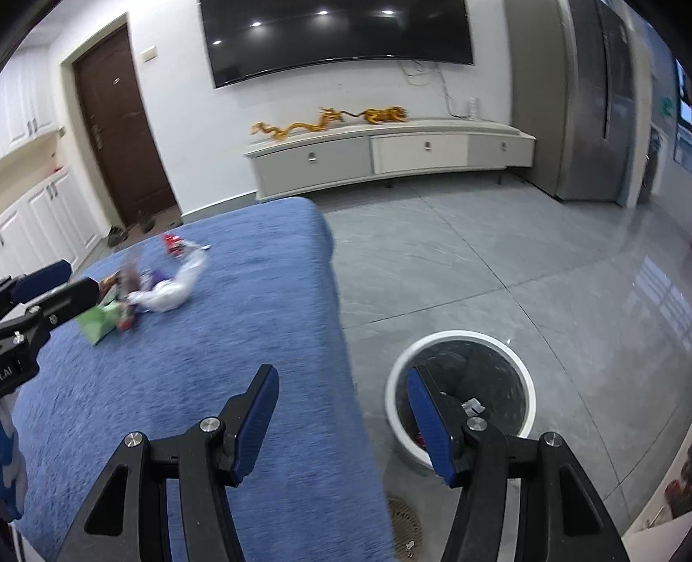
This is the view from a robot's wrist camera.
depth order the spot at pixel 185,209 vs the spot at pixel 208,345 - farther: spot at pixel 185,209
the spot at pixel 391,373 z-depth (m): 0.41
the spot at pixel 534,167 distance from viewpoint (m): 1.49
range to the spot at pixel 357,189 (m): 1.64
